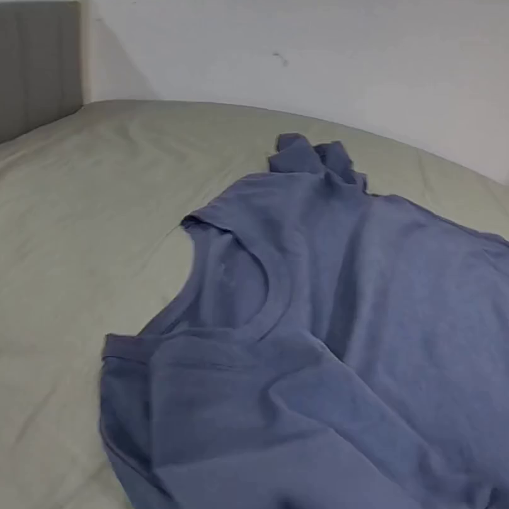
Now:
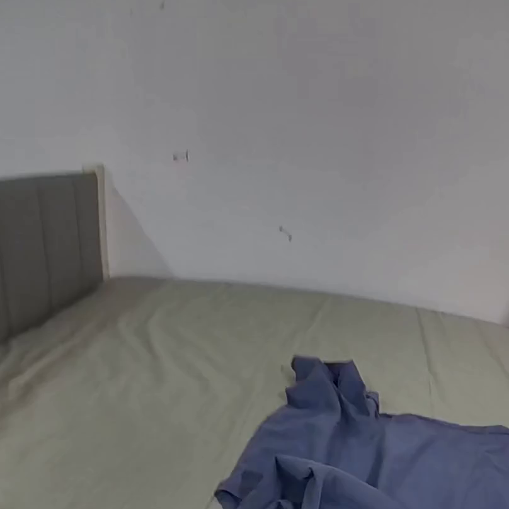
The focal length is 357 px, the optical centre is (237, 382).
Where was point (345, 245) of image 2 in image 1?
[344, 75]
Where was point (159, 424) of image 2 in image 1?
[129, 180]
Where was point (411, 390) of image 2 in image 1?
[403, 188]
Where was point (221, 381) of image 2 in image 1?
[200, 156]
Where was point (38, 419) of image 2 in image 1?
[3, 190]
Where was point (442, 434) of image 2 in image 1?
[435, 223]
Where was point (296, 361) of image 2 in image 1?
[281, 138]
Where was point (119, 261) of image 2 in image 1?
[101, 87]
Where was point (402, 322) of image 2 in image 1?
[399, 150]
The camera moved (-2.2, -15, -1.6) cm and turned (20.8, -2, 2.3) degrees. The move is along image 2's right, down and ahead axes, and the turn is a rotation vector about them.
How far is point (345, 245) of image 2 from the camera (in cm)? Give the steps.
Same point in image 1: (344, 75)
Lens distortion: too large to triangulate
Depth by eye ≈ 101.0 cm
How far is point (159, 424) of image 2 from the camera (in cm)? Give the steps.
Same point in image 1: (129, 180)
Lens distortion: too large to triangulate
Depth by eye ≈ 47.5 cm
